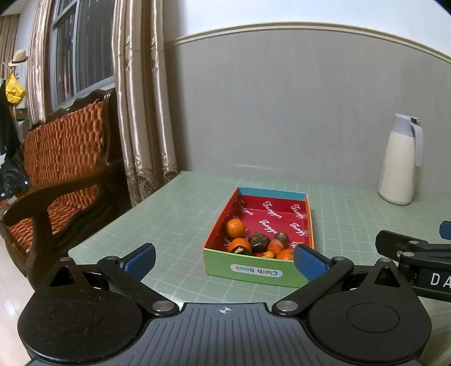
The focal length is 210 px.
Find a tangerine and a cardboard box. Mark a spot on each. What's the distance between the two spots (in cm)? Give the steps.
Tangerine: pixel (235, 229), depth ≈ 40.5 cm
Cardboard box: pixel (267, 211), depth ≈ 51.2 cm
Difference in the image plane ≈ 8.6 cm
Depth difference = 51.2 − 40.5 = 10.7 cm
Total distance = √(difference in the image plane² + depth difference²) = √(8.6² + 10.7²) = 13.7 cm
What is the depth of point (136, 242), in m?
0.41
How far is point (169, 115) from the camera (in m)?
0.81
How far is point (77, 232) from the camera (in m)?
0.68
